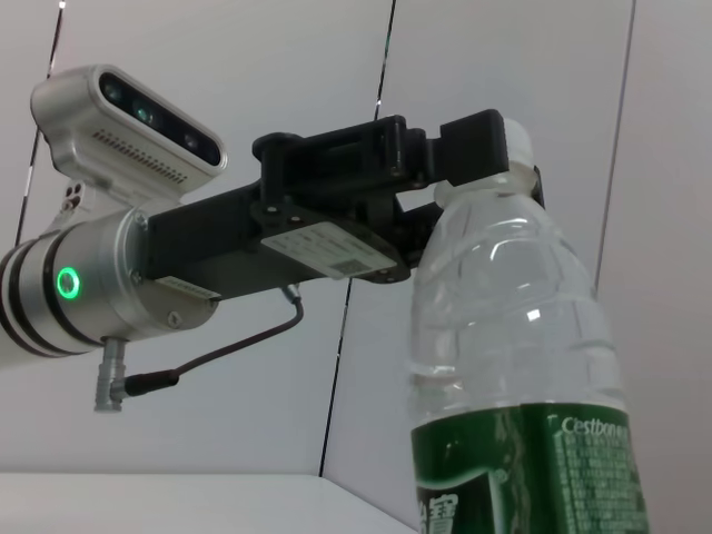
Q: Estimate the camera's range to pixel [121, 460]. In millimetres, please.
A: 764 millimetres
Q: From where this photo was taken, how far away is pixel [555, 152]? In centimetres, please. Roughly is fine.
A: 64 centimetres
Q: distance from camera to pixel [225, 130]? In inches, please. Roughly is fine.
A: 32 inches
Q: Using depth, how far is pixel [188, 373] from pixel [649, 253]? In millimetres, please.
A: 522 millimetres
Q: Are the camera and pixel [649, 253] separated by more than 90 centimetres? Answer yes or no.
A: no
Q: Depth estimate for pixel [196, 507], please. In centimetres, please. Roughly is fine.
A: 68 centimetres
